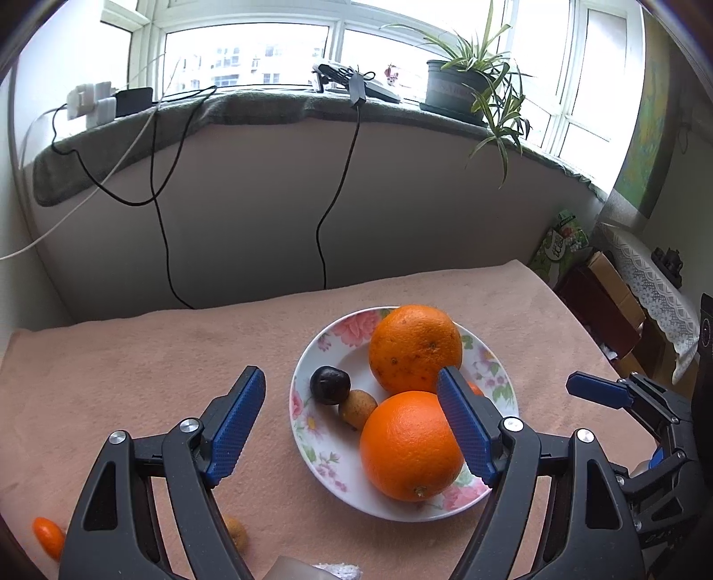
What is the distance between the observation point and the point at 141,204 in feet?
0.740

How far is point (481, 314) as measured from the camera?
11.98 inches

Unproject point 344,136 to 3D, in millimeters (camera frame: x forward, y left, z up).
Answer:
(321, 9, 213)

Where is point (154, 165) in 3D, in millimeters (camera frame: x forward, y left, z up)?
(244, 243, 162)

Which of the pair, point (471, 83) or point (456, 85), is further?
point (456, 85)

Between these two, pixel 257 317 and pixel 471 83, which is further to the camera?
pixel 471 83

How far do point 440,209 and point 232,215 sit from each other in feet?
1.159

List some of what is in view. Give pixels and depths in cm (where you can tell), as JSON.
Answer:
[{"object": "potted plant", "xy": [473, 85]}, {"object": "small orange kumquat", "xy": [49, 538]}, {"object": "small brown longan", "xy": [354, 407], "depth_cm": 17.7}, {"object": "floral plate", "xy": [312, 428], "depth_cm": 16.4}]

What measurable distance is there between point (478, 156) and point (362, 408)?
1.526 ft

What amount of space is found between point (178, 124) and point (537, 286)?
0.558 metres

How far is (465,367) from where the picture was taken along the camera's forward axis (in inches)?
8.81

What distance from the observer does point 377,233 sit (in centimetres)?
44.5

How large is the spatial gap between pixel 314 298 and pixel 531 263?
76.0 cm

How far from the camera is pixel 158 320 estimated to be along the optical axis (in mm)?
230

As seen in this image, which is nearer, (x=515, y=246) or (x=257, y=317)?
(x=257, y=317)

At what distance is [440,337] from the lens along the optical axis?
186 mm

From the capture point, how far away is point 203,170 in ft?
0.910

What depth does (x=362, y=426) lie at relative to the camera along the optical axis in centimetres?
17.7
